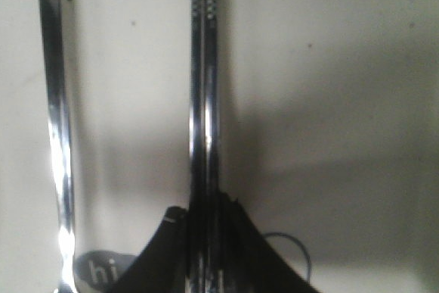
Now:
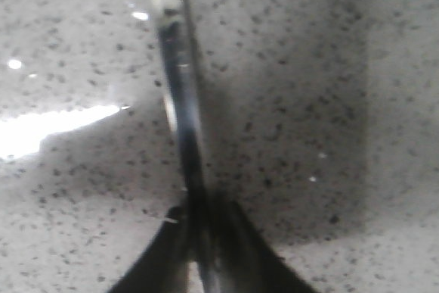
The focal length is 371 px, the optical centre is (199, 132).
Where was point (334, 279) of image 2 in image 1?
out of view
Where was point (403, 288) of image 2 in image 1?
out of view
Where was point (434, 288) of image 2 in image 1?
out of view
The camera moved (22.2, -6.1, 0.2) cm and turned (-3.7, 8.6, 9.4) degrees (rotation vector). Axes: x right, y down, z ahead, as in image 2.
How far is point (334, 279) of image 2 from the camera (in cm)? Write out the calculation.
Match in image 1: out of view, so can't triangulate
Estimated depth ≈ 13.4 cm
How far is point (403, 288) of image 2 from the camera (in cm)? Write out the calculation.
Match in image 1: out of view, so can't triangulate
Estimated depth ≈ 13.6 cm
